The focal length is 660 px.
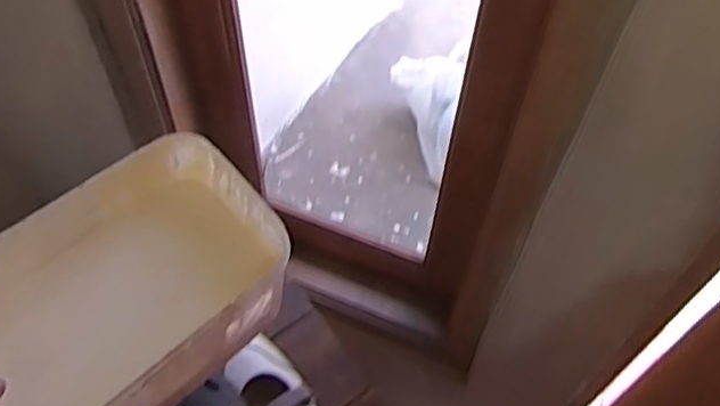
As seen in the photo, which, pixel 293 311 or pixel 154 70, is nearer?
pixel 154 70

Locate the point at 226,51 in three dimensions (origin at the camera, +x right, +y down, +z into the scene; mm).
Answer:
(-154, -172, 725)

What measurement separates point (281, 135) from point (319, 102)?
14.5 cm

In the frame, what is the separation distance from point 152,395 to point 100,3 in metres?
0.416

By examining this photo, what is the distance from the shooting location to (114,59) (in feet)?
2.250

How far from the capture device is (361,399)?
2.520 feet

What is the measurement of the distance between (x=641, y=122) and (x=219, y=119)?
18.83 inches

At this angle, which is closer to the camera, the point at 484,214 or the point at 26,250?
the point at 26,250

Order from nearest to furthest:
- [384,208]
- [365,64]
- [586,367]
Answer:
[586,367] < [384,208] < [365,64]

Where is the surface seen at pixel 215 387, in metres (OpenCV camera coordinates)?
(-0.145, 0.179, 0.670)

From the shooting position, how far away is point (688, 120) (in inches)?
18.15

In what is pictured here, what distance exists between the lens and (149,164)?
45.6 cm

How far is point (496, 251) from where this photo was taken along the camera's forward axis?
2.286ft

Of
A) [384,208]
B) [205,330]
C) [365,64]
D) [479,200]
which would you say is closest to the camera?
[205,330]

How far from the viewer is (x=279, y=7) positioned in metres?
1.352

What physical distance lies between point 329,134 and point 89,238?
1.133 metres

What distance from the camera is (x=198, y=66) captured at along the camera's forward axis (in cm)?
71.6

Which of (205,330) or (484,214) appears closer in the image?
(205,330)

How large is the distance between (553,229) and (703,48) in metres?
0.257

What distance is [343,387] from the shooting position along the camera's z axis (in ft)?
2.542

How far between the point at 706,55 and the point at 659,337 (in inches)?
16.52

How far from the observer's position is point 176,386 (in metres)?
0.402

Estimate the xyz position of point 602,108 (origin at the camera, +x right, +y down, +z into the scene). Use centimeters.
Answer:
(17.3, -6.9, 47.9)
